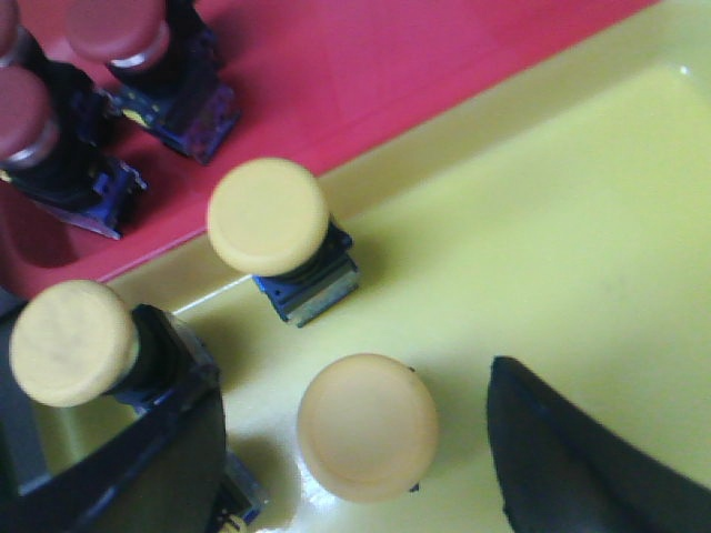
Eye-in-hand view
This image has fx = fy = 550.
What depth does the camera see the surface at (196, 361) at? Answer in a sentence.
That's 0.213 m.
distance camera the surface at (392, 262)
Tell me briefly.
0.241 m or so.
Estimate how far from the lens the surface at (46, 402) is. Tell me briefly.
Around 0.162 m.
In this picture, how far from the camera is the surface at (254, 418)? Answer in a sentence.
The camera is 0.226 m from the surface at (254, 418).
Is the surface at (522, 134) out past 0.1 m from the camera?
yes
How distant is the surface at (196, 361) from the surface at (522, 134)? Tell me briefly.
roughly 0.174 m
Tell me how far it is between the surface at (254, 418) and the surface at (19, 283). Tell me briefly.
Close to 0.110 m.
